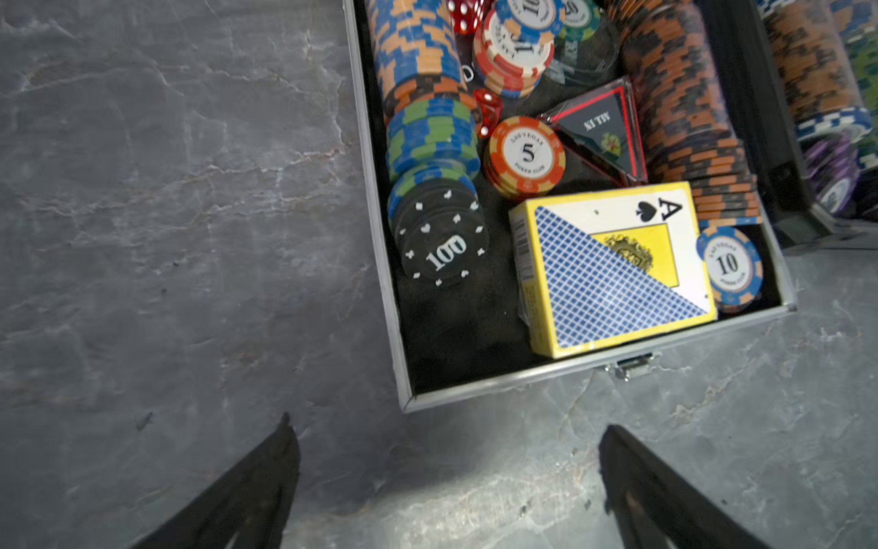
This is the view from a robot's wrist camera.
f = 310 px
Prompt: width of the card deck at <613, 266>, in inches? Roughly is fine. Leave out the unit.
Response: 4

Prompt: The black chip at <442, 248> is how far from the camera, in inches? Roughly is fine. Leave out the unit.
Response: 5

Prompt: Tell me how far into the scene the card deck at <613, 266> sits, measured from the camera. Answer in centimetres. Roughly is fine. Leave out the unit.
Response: 14

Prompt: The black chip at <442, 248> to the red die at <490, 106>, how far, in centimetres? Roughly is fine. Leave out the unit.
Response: 7

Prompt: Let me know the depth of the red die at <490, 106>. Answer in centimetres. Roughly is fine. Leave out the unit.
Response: 15

